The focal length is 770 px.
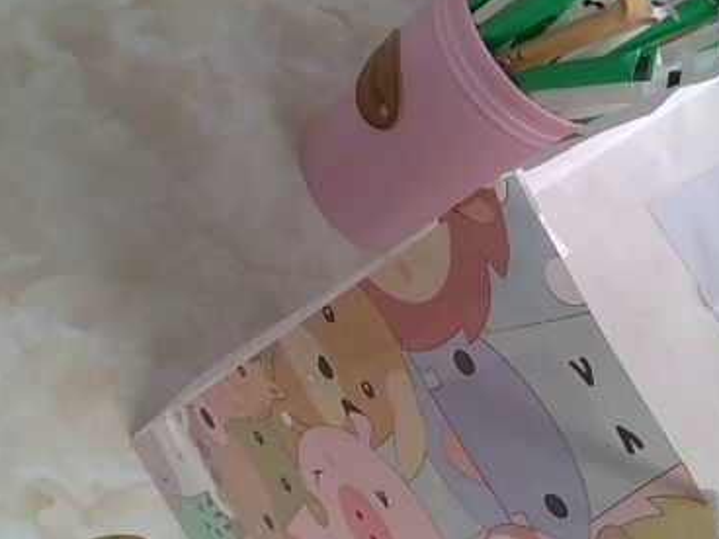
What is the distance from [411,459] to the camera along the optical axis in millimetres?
192

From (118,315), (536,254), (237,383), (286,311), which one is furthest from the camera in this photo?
(286,311)

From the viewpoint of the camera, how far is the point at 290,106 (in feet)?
1.55

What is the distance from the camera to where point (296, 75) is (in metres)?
0.48

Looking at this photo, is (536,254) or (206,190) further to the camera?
(206,190)

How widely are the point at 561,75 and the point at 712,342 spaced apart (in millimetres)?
133

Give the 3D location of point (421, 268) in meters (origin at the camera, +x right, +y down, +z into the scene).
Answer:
(0.013, 0.000, 0.162)

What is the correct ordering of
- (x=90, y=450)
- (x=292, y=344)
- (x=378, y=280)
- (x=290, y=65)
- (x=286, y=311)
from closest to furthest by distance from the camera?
(x=378, y=280) → (x=292, y=344) → (x=90, y=450) → (x=286, y=311) → (x=290, y=65)

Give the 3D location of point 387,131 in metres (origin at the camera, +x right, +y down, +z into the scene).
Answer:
(0.015, -0.070, 0.394)

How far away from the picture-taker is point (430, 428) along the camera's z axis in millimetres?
181

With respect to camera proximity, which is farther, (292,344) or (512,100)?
(512,100)

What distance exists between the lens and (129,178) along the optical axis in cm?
39.8

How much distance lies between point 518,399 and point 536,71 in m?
0.21

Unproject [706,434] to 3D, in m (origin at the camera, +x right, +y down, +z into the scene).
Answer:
(0.112, 0.053, 0.241)

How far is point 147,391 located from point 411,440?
0.21m

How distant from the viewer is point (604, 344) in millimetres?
135

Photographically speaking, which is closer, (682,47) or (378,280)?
(378,280)

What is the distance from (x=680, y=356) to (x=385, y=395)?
11.0 cm

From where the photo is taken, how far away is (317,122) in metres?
0.46

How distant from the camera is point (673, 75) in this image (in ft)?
0.95

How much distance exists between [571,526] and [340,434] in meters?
0.07

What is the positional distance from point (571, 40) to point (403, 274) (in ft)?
0.60

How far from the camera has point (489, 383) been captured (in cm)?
15.9
